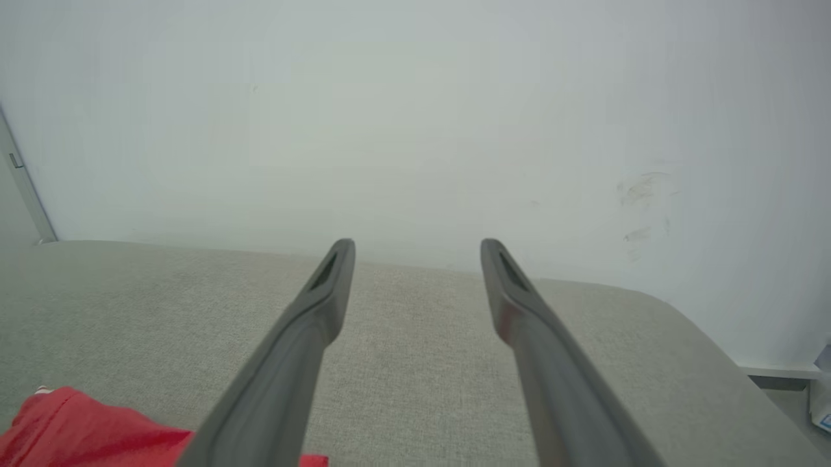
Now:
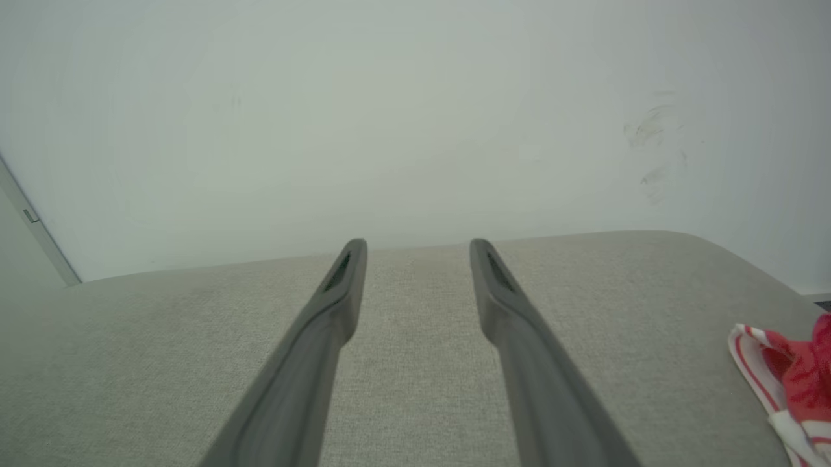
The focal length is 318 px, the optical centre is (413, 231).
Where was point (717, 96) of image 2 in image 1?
[706, 173]
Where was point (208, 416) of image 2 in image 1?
[178, 412]
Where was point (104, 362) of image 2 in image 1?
[76, 336]
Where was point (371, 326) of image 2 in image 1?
[348, 344]
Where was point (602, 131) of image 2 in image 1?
[596, 186]
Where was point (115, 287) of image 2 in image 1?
[94, 254]
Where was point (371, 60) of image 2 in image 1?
[391, 78]
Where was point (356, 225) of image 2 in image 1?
[344, 231]
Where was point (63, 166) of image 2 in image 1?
[61, 118]
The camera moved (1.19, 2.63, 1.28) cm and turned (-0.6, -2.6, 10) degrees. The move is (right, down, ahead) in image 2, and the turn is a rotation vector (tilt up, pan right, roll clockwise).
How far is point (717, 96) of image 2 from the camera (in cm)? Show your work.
In image 1: (706, 173)
Lens distortion: too large to triangulate
Depth by eye: about 50.7 cm
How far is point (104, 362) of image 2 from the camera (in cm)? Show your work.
In image 1: (76, 336)
Lens distortion: too large to triangulate
Depth by eye: about 32.0 cm
